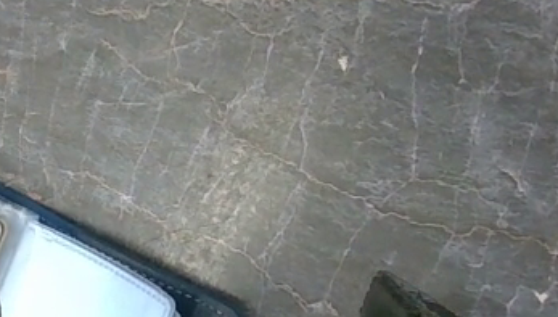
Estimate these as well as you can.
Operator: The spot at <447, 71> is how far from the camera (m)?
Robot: Around 0.190 meters.
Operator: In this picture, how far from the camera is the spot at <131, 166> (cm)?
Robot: The depth is 21.4 centimeters.
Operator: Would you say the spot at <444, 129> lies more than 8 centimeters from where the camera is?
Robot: Yes.
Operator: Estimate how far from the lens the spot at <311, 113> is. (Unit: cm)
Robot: About 19.9 centimeters.
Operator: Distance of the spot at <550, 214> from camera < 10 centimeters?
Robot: No.
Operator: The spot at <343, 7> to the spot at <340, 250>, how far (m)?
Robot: Somewhere around 0.067 meters.
